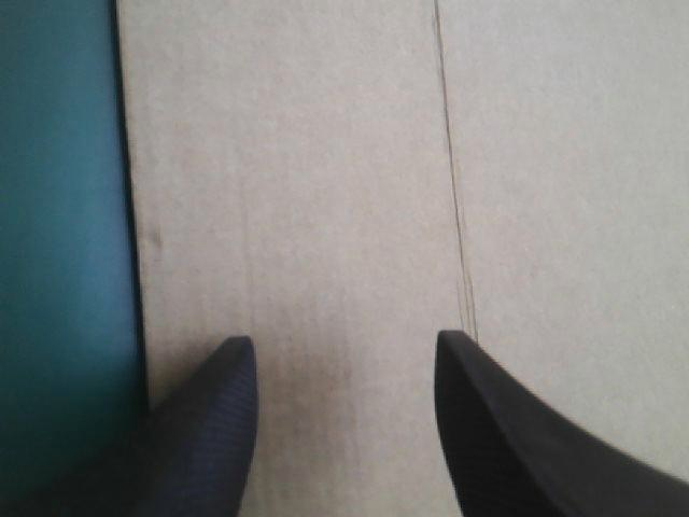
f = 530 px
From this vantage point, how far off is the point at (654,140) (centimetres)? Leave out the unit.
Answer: 24.7
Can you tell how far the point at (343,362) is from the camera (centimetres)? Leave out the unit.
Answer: 15.5
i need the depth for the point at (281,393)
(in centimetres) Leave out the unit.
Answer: 14.4
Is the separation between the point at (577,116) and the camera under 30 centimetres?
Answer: yes
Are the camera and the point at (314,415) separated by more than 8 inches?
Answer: no
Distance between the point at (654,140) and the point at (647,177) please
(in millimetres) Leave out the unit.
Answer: 19
